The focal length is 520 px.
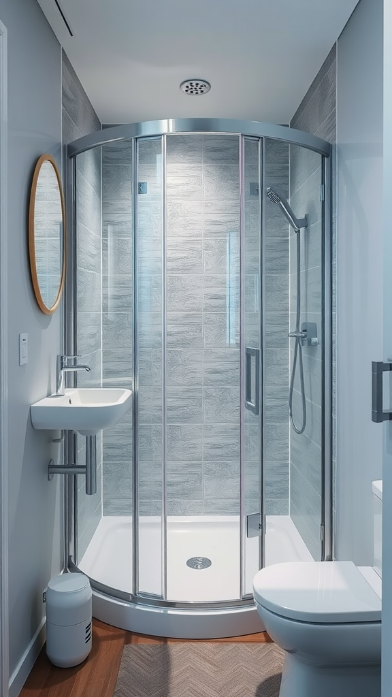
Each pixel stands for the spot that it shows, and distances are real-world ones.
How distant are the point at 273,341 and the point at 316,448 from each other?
60 cm

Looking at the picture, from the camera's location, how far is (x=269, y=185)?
86.9 inches

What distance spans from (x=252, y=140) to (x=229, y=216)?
0.33 meters

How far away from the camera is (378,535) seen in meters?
1.74

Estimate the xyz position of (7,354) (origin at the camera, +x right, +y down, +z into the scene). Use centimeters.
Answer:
(-63, 2, 174)

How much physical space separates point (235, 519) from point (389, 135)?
71.3 inches

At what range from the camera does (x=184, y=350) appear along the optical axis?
2270mm

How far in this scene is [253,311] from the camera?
7.29 feet

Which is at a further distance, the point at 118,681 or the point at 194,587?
the point at 194,587

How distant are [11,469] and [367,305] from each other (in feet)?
4.76

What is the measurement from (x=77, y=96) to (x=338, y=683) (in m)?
2.78

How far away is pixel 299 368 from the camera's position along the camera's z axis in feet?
7.77

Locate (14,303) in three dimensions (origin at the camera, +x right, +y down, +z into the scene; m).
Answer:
(-0.63, -0.16, 1.81)

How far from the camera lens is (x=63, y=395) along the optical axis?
2.29m

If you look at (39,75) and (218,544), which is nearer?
(39,75)

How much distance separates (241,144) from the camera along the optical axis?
85.7 inches

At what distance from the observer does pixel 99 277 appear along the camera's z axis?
2.31 meters

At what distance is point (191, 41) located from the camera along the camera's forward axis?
236cm

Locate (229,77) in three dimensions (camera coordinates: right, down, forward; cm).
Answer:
(17, -141, 270)

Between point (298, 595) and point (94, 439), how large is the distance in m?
1.06

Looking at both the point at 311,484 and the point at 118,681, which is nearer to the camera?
the point at 118,681
